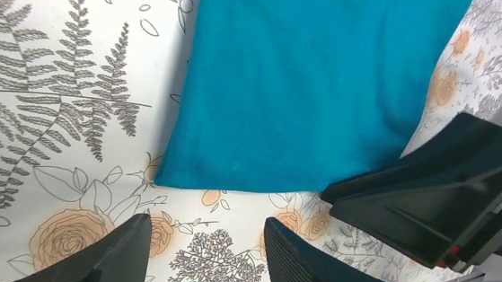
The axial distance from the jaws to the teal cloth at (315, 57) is 0.100 metres.
